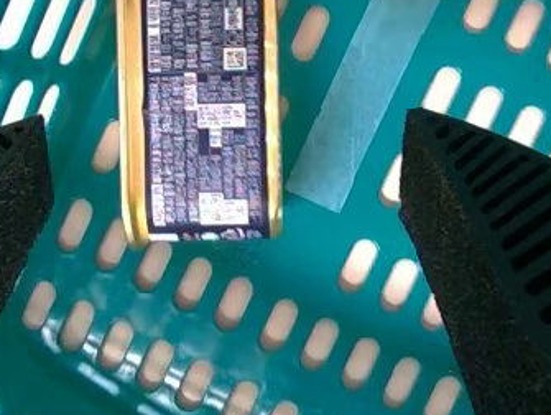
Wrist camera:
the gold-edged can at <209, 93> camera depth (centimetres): 20.1
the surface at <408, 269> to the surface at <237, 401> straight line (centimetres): 8.9
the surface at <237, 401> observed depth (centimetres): 27.6
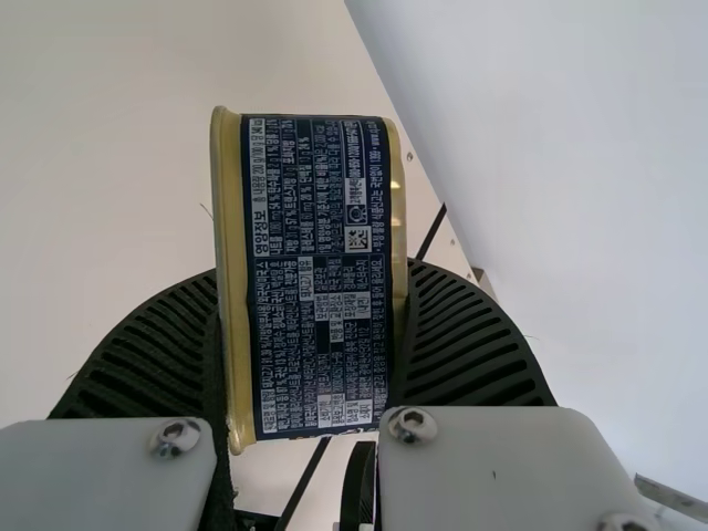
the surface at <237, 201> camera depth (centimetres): 9.9
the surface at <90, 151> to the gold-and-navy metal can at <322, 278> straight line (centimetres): 35.5
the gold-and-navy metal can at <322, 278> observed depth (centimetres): 10.4
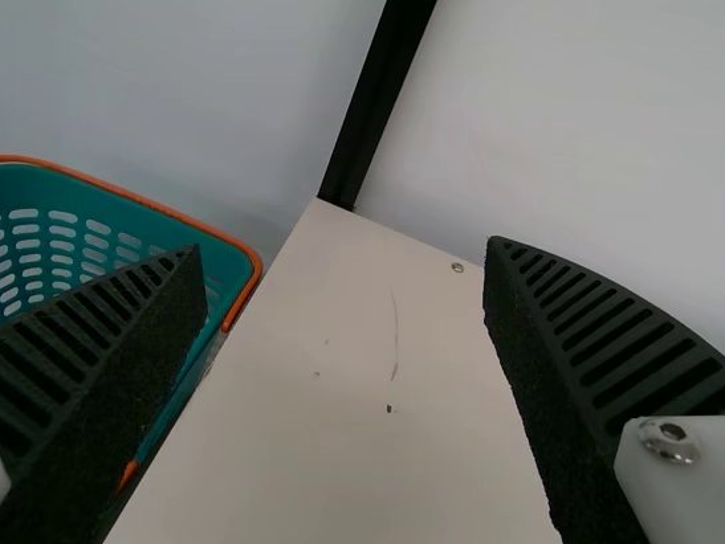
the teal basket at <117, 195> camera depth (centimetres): 49.7
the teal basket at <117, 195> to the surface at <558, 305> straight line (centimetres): 48.7
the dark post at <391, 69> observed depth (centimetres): 45.7
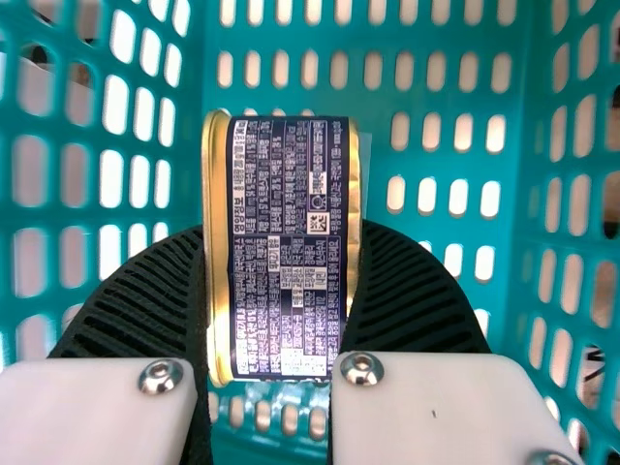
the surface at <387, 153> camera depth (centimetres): 22.7
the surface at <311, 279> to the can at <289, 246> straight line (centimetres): 1.2
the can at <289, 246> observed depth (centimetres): 11.1
